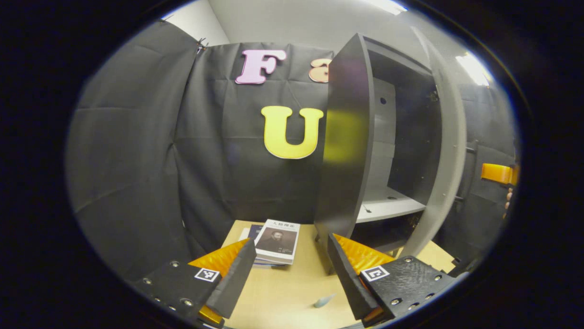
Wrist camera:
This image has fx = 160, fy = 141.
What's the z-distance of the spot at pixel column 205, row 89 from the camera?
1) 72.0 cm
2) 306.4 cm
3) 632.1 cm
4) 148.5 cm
1
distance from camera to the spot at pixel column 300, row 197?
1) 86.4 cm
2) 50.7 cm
1
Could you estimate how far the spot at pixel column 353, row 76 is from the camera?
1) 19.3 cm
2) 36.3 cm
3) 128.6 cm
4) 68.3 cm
2
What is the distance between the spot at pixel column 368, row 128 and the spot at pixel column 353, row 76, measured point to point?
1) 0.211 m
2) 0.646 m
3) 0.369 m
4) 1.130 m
1
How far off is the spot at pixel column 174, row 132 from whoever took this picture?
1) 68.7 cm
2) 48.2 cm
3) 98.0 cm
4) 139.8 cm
1
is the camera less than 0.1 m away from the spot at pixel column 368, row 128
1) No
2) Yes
1
